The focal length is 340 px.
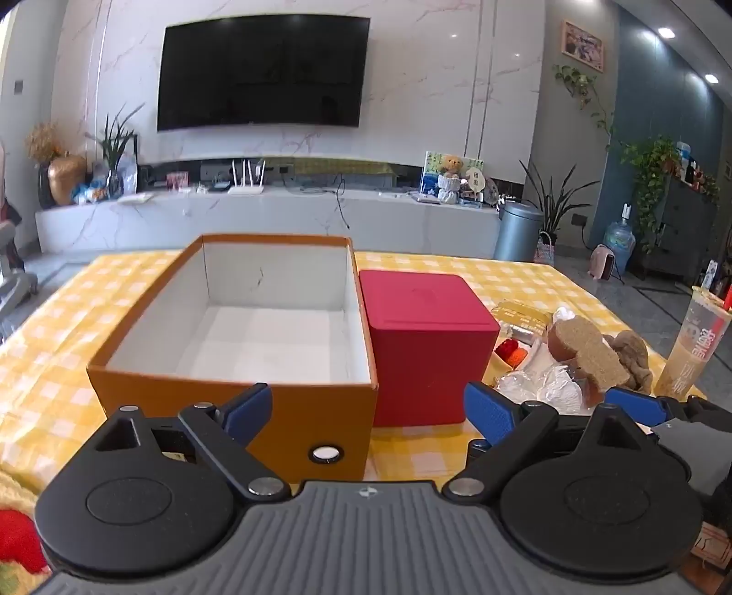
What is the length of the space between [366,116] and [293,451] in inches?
72.66

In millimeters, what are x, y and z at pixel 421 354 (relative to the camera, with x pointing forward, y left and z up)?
(283, -45, -39)

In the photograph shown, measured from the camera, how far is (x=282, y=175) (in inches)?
70.79

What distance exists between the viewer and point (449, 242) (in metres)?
1.86

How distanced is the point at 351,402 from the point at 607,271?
230.1 cm

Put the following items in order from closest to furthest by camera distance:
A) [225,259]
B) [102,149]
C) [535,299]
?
[225,259] < [535,299] < [102,149]

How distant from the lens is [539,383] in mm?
318

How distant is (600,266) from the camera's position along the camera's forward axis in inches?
74.75

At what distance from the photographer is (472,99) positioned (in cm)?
166.6

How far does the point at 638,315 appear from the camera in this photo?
1.39 metres

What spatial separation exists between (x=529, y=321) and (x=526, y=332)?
19 mm

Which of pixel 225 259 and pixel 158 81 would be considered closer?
pixel 225 259

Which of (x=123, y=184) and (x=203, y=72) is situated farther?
(x=123, y=184)

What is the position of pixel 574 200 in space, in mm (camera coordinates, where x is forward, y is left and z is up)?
(2067, -1505, 772)

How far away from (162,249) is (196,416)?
1.96 metres

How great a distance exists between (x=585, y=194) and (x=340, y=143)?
1764 mm

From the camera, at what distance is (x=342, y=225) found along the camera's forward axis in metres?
1.75

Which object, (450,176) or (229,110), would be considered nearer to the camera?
(229,110)

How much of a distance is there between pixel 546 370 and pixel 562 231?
227.5 cm

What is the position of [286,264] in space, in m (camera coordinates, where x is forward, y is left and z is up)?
(0.453, 0.109, 0.058)

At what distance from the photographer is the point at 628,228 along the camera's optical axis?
6.396ft

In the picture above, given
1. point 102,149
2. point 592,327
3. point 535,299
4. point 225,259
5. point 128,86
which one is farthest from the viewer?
point 102,149

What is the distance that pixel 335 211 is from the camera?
1.71 metres
